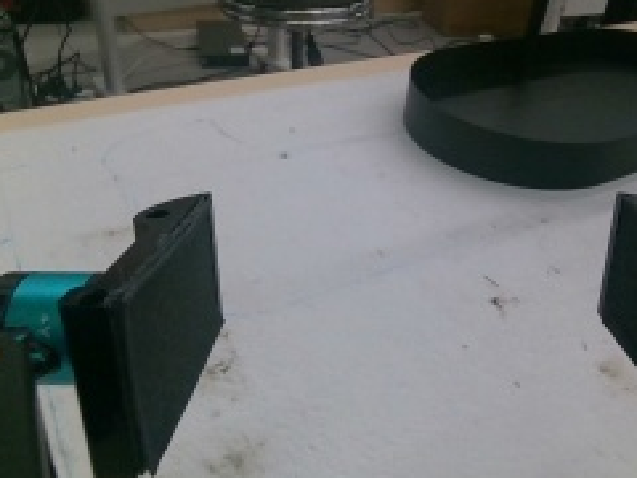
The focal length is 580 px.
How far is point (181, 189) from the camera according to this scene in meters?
0.31

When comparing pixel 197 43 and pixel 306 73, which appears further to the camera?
pixel 197 43

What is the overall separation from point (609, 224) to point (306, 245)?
0.16 meters

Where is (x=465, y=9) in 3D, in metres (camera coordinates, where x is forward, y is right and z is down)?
(2.541, 0.669, -1.041)

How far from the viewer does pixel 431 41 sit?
2.53 metres

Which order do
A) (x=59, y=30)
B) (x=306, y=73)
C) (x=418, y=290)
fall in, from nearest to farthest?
(x=418, y=290), (x=306, y=73), (x=59, y=30)

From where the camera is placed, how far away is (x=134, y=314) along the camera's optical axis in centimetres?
7.5

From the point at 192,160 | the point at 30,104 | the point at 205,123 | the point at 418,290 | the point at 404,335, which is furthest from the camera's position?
the point at 30,104

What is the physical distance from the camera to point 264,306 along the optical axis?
239 millimetres

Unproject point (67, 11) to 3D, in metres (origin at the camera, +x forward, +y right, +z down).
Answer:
(2.355, -0.999, -0.910)

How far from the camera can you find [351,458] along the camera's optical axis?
184 millimetres

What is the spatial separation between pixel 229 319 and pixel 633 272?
0.16m

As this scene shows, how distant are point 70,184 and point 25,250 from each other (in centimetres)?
5.5

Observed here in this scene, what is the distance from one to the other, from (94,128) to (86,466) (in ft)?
0.76

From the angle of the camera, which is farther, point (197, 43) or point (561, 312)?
point (197, 43)

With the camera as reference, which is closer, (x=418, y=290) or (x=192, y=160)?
(x=418, y=290)

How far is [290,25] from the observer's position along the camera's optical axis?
1.07 m

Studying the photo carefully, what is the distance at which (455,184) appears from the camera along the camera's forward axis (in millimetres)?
321

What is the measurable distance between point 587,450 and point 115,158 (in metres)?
0.27

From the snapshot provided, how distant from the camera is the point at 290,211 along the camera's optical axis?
0.966 ft

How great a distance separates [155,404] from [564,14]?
8.049 feet

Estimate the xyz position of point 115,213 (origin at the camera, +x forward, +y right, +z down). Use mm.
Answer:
(288, -98, -12)

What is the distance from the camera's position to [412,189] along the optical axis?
31.4cm
